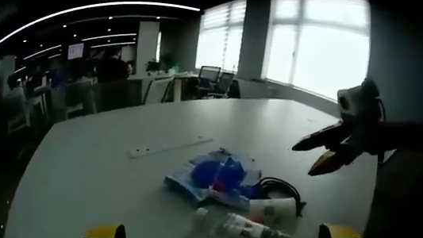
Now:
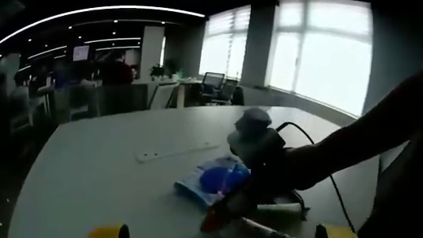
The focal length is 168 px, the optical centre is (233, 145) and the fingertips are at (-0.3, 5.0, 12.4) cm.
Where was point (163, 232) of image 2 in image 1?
[154, 230]
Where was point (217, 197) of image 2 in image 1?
[208, 192]
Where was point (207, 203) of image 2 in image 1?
[198, 198]
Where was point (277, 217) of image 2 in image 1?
[270, 213]
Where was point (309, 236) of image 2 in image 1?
[308, 235]
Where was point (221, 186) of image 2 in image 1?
[212, 181]
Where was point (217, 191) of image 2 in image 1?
[208, 186]
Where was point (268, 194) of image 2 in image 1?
[262, 189]
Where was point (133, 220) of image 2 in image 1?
[128, 219]
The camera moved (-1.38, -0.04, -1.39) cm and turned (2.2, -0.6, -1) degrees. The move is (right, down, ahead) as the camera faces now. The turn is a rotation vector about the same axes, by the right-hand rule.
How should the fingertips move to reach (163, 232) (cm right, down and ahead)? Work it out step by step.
In image 1: (154, 230)
Lens distortion: too large to triangulate
Depth by eye: about 26.2 cm
Right of the camera: about -13.0 cm
Down from the camera: about 16.2 cm
From the fingertips = (right, down, depth) - fingertips = (-13.0, 16.2, 26.2) - (-0.3, 5.0, 12.4) = (-12.7, 11.2, 13.8) cm
Would closing now pinch that exact spot? no
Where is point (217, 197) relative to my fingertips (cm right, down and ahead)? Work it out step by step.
In image 1: (208, 192)
Lens distortion: small
Corrected for the turn = (208, 192) rotated by (-2.2, 0.6, 1) degrees = (209, 199)
Shift in x = 209 - 217 = -8 px, too small to triangulate
Depth by eye: about 35.7 cm
Right of the camera: about -3.4 cm
Down from the camera: about 11.3 cm
From the fingertips = (right, down, depth) - fingertips = (-3.4, 11.3, 35.7) - (-0.3, 5.0, 12.4) = (-3.1, 6.3, 23.3) cm
Would closing now pinch that exact spot? no
